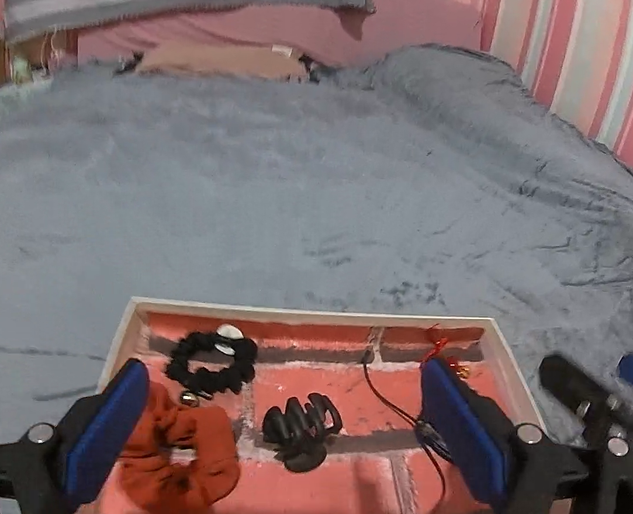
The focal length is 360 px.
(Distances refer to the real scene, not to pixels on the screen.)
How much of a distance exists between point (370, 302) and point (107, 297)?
26.1 cm

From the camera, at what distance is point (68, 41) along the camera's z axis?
45.03 inches

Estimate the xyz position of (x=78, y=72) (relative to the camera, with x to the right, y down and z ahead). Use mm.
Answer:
(-907, -728, 1037)

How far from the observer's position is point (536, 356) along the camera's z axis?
34.1cm

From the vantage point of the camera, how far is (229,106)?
0.834 metres

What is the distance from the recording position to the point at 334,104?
39.36 inches

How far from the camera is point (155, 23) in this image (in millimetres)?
1209

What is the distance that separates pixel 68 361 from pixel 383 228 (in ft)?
1.329

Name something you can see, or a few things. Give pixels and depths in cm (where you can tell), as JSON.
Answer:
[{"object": "crumpled orange fabric scrunchie", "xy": [183, 458]}, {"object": "grey plush blanket", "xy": [224, 201], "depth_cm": 46.8}, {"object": "black fabric scrunchie", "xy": [213, 364], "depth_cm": 26.8}]

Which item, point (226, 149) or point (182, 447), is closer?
point (182, 447)

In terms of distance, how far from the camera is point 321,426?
208 millimetres

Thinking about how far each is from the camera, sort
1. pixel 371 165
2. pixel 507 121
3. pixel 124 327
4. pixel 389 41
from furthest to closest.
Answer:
1. pixel 389 41
2. pixel 507 121
3. pixel 371 165
4. pixel 124 327

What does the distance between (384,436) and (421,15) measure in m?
1.831

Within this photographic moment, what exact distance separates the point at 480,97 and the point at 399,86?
32.2cm

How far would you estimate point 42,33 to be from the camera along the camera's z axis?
106.4 centimetres

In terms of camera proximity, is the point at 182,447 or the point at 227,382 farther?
the point at 227,382

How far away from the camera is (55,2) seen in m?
0.976

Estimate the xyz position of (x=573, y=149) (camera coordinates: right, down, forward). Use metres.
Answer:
(0.695, -0.283, 0.754)
